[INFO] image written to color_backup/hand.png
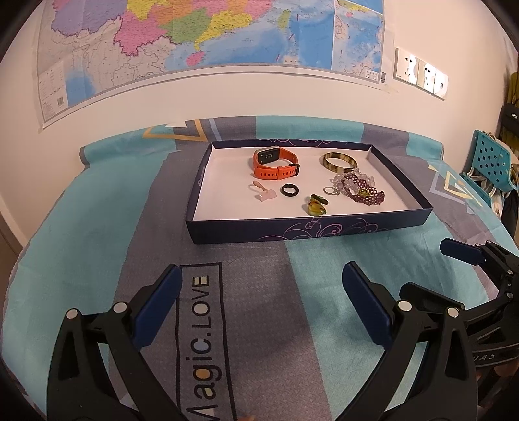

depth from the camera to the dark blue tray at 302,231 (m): 0.186
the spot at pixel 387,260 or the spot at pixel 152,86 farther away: spot at pixel 152,86
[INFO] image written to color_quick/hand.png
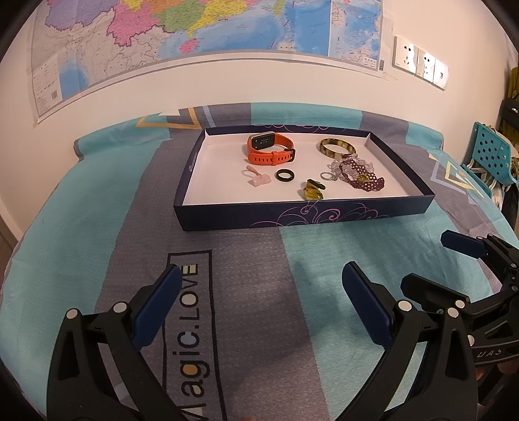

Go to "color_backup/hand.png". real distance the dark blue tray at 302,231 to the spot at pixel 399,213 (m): 0.116
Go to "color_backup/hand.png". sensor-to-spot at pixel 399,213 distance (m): 0.183
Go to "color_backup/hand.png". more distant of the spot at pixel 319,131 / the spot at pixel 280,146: spot at pixel 319,131
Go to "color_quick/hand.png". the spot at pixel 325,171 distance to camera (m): 0.254
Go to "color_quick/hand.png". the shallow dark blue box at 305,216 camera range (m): 0.176
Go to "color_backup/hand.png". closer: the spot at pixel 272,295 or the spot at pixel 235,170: spot at pixel 272,295
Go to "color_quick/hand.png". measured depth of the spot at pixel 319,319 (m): 0.121
